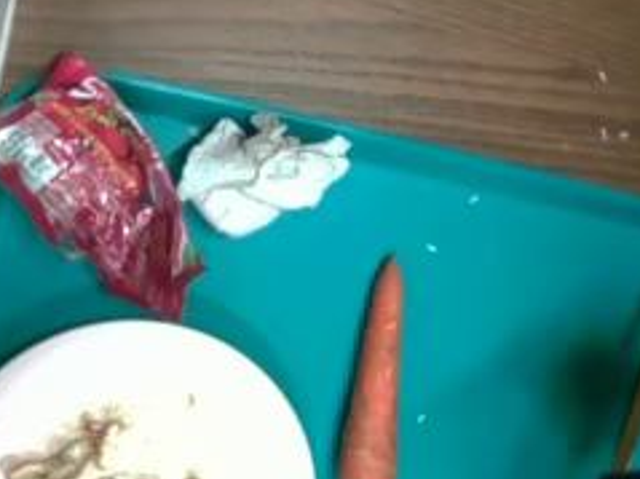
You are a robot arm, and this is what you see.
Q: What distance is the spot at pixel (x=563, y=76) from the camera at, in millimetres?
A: 501 mm
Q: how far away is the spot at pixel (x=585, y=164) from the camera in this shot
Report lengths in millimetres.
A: 508 mm
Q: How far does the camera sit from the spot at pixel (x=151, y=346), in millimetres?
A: 422 mm
